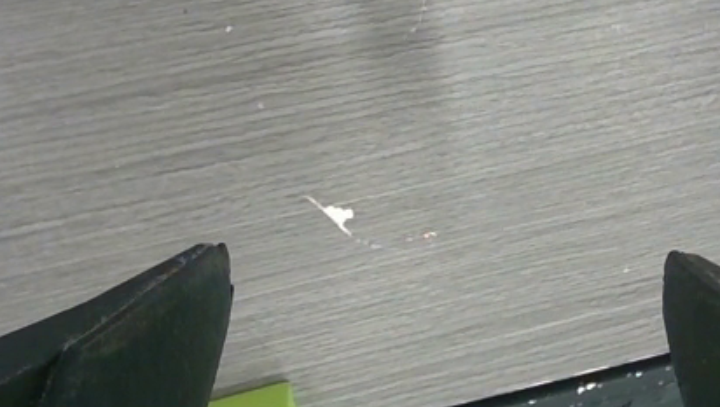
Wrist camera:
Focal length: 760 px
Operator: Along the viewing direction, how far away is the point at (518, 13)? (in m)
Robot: 0.287 m
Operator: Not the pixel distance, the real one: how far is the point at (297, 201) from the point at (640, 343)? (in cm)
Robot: 17.0 cm
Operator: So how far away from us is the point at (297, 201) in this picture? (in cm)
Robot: 30.4 cm
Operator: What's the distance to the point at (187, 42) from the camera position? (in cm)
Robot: 28.2 cm
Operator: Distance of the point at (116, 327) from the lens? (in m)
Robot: 0.106 m
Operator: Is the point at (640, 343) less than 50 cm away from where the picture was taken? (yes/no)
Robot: yes
